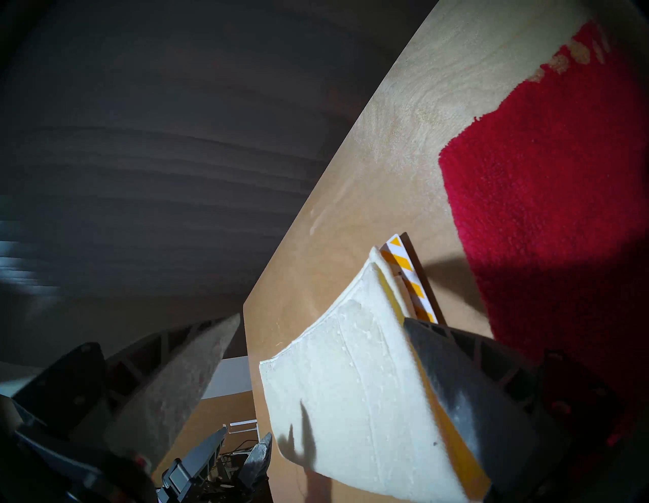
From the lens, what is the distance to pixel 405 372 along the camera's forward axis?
0.469ft

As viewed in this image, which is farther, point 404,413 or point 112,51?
point 112,51

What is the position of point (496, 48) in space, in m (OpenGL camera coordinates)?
(0.100, 0.115, -0.110)

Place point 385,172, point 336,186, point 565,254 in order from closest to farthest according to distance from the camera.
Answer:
point 565,254, point 385,172, point 336,186

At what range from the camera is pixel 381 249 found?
0.631 ft

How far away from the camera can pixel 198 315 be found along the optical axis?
1.945 metres

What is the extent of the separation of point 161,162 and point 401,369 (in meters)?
0.986

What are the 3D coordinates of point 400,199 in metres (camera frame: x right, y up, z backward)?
(0.060, 0.037, -0.183)

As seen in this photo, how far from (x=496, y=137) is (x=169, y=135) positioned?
0.908 m

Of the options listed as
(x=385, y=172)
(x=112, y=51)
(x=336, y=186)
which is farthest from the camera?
(x=112, y=51)

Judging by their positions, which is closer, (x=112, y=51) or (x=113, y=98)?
(x=112, y=51)

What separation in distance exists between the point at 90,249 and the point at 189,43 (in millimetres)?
1188

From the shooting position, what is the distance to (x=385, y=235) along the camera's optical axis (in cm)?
19.6

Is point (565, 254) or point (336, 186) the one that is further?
point (336, 186)

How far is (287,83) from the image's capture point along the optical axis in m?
0.683

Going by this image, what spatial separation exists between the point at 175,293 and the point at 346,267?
6.468ft

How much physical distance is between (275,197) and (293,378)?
909mm

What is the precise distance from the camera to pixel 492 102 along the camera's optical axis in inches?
4.67

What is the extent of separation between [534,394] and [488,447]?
1.9 centimetres

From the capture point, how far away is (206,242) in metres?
1.299

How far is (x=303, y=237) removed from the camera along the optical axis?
1.096ft

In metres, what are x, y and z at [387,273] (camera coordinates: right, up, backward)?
(0.047, -0.017, -0.170)

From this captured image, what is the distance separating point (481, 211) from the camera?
0.335 ft
